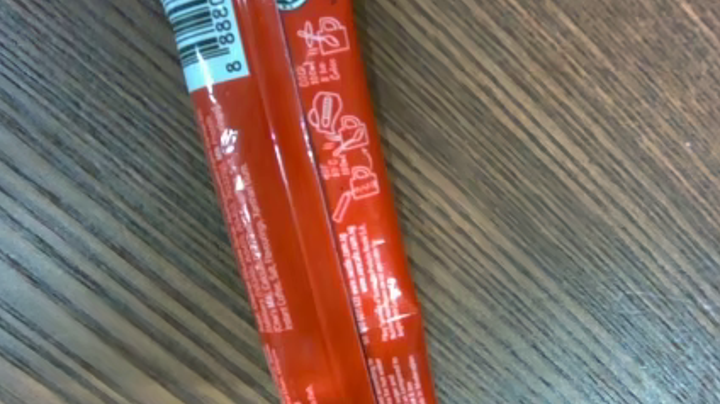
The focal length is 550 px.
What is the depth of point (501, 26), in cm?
9.3
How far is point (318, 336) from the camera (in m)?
0.10
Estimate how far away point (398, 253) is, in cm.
10.0
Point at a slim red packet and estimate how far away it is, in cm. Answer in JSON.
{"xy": [258, 16], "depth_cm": 8.7}
